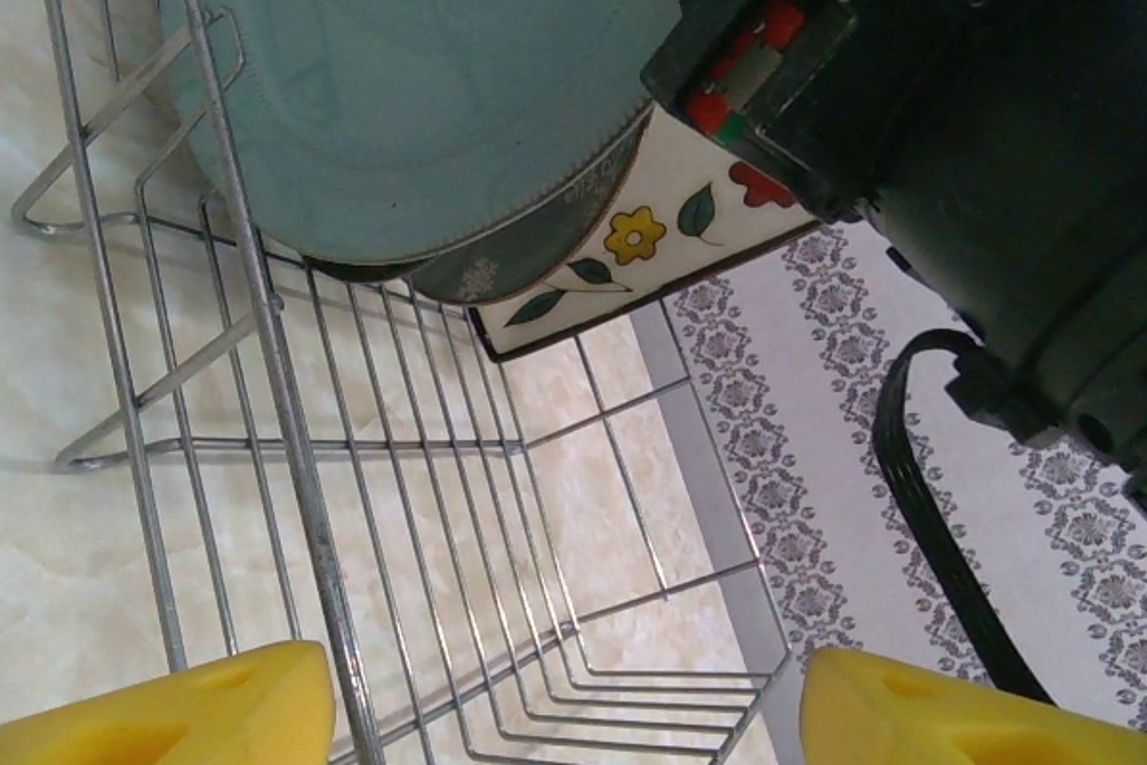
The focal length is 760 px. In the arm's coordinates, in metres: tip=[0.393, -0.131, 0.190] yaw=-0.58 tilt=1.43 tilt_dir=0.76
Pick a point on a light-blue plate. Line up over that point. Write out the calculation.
Light-blue plate: at (427, 87)
Where the gripper would land: below the picture
Gap right in the picture ≈ -0.028 m
Gap up in the picture ≈ 0.202 m
Picture right, in the arm's axes = (cos(yaw), sin(yaw)) = (cos(-0.58), sin(-0.58)) = (0.836, -0.548)
Picture up, in the arm's axes = (-sin(yaw), cos(yaw)) = (0.548, 0.836)
Move = gap right * picture right + gap up * picture up = -0.028 * (0.836, -0.548) + 0.202 * (0.548, 0.836) = (0.087, 0.184) m
Goal = tip + move = (0.393, -0.131) + (0.087, 0.184) = (0.480, 0.053) m
Distance to move = sqrt(0.087^2 + 0.184^2) = 0.204 m
Already lined up (within 0.02 m)? 0.204 >= 0.02, so no
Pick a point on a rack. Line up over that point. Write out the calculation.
Rack: at (406, 458)
Where the gripper would land: below the picture
Gap right in the picture ≈ 0.117 m
Gap up in the picture ≈ 0.221 m
Picture right, in the arm's axes = (cos(yaw), sin(yaw)) = (cos(-0.58), sin(-0.58)) = (0.836, -0.548)
Picture up, in the arm's axes = (-sin(yaw), cos(yaw)) = (0.548, 0.836)
Move = gap right * picture right + gap up * picture up = 0.117 * (0.836, -0.548) + 0.221 * (0.548, 0.836) = (0.219, 0.121) m
Goal = tip + move = (0.393, -0.131) + (0.219, 0.121) = (0.612, -0.010) m
Distance to move = sqrt(0.219^2 + 0.121^2) = 0.250 m
Already lined up (within 0.02 m)? 0.250 >= 0.02, so no
